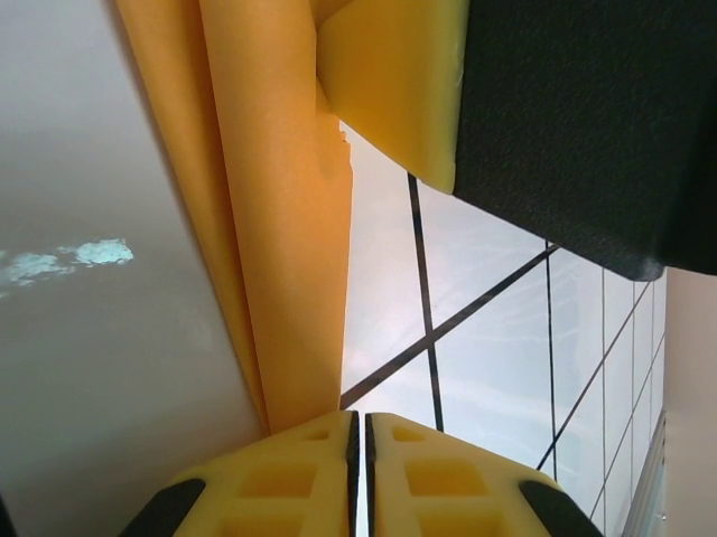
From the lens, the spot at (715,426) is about 21.5 inches away.
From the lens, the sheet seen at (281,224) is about 3.0 inches away.
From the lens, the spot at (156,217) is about 2.7 inches away.
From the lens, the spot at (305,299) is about 3.3 inches away.
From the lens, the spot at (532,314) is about 7.5 inches away.
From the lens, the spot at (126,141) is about 2.5 inches away.
